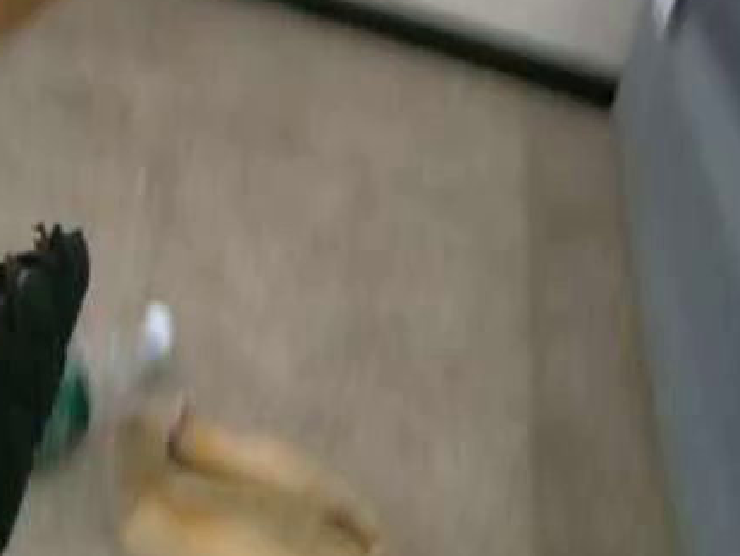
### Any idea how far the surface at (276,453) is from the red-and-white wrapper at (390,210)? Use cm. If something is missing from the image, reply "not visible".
not visible

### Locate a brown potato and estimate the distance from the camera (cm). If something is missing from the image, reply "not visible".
not visible

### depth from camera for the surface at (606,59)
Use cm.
126.0 cm

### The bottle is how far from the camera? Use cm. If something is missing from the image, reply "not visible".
65.2 cm

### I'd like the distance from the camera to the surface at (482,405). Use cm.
76.1 cm

